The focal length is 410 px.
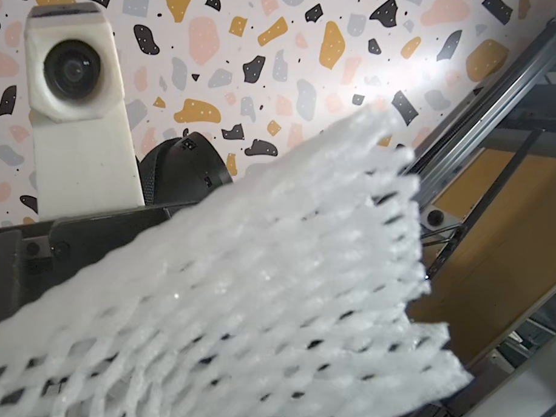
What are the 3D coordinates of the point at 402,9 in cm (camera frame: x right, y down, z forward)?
(17.2, -28.1, 75.4)

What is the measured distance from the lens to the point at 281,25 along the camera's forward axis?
2.277 ft

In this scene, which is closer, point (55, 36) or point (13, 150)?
point (55, 36)

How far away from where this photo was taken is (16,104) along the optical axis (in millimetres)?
554

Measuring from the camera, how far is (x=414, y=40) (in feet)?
2.525

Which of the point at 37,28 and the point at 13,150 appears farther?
the point at 13,150

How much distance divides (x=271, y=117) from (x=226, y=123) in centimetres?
7.5

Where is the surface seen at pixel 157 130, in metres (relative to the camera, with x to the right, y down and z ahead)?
(-0.195, -0.118, 0.650)

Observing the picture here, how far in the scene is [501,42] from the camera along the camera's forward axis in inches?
31.95

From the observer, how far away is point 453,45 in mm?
790

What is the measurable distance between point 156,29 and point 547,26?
60.0 centimetres

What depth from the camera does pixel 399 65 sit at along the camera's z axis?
769mm

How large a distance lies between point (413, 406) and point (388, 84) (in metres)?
0.705

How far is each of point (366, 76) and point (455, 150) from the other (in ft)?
0.587

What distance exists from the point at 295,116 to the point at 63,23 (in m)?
0.605

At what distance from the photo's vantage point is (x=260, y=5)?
2.218ft

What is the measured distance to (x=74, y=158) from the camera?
154 mm

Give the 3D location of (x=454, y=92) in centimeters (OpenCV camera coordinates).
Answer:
(26.4, -16.9, 80.5)

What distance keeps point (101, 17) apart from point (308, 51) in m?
0.602

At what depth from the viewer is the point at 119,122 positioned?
16.2 centimetres
